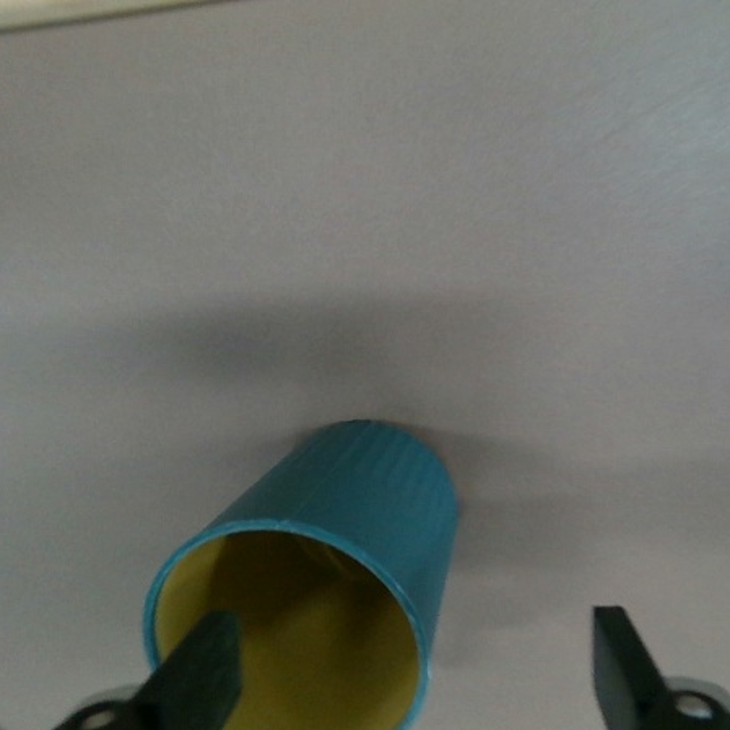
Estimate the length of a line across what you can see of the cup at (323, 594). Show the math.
Physical size ≈ 7.5 cm
Opposite edges: (240, 497), (420, 708)
Size in the image = √((420 − 240)² + (708 − 497)²) = 277 px
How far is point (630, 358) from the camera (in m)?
0.225
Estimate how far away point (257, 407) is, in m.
0.248
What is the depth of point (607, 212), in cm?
21.4
